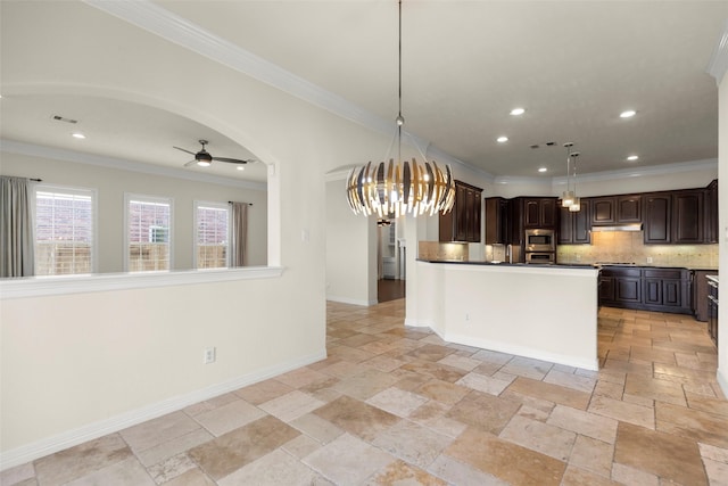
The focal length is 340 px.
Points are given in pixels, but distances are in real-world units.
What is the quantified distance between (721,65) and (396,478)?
4354 mm

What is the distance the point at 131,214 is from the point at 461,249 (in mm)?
6883

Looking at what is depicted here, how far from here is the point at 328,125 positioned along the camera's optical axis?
4078mm

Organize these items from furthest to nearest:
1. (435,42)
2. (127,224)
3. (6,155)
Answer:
(127,224) > (6,155) > (435,42)

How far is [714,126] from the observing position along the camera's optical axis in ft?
15.9

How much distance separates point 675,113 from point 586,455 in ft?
14.9

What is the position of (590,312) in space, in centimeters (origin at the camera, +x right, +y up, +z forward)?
(247, -76, 375)

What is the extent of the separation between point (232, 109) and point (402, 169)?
1.79 metres

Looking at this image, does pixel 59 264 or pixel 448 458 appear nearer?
pixel 448 458

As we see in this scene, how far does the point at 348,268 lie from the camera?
7.75m

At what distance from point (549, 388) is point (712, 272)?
5.16 metres

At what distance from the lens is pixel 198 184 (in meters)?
8.19

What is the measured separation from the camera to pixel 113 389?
2.51 metres

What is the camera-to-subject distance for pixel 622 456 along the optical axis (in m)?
2.19

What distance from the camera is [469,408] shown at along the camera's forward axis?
2.84 meters

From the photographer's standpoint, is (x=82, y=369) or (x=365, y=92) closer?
(x=82, y=369)

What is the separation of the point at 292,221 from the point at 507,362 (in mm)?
2915

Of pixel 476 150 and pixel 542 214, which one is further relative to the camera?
pixel 542 214

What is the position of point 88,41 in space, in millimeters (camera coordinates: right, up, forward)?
(-1880, 1372, 2344)

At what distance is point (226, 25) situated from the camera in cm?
276

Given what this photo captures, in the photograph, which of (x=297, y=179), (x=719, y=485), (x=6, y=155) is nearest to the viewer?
(x=719, y=485)

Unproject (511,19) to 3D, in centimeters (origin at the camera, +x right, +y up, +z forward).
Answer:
(114, 173, 266)

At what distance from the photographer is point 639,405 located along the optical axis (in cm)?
289
